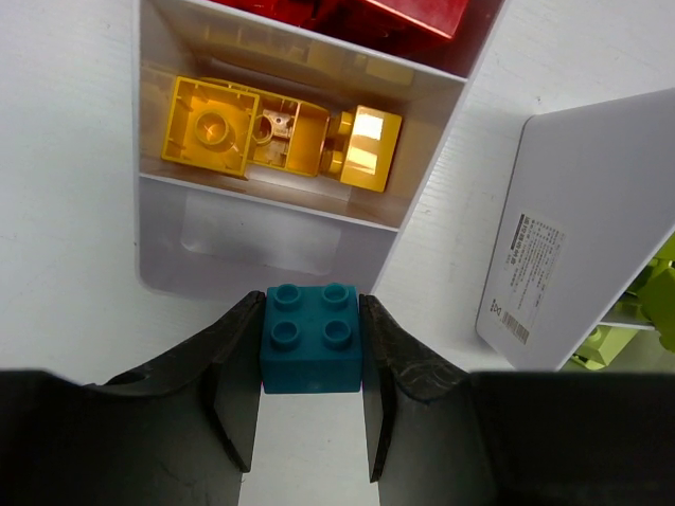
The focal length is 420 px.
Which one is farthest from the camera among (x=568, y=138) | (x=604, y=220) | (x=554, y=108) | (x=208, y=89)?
(x=554, y=108)

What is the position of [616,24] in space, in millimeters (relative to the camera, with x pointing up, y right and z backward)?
(132, 161, -243)

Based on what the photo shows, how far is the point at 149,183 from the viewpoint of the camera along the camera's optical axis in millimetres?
144

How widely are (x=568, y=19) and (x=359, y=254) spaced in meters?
0.18

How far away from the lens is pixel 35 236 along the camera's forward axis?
0.22 m

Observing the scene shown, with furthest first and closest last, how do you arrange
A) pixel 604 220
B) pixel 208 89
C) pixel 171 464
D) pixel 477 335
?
pixel 477 335, pixel 604 220, pixel 208 89, pixel 171 464

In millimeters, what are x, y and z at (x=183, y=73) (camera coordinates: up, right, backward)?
(71, -60, -162)

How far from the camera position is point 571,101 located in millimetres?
249

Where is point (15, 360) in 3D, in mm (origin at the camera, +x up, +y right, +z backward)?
(-61, -183, -230)

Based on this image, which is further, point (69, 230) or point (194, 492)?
point (69, 230)

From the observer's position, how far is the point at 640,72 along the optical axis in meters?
0.25

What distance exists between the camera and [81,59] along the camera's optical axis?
203mm

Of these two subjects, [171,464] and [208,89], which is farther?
[208,89]

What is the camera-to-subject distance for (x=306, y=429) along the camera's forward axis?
0.27m

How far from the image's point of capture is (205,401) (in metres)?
0.07

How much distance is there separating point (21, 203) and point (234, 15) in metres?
0.18

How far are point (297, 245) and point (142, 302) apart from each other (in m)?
0.09

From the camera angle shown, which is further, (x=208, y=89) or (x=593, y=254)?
(x=593, y=254)

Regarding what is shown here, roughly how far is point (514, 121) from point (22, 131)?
0.27 m

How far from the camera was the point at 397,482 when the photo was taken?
2.80 inches

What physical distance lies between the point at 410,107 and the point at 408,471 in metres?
0.13

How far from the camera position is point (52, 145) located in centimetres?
20.9

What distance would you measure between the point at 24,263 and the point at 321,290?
180 millimetres
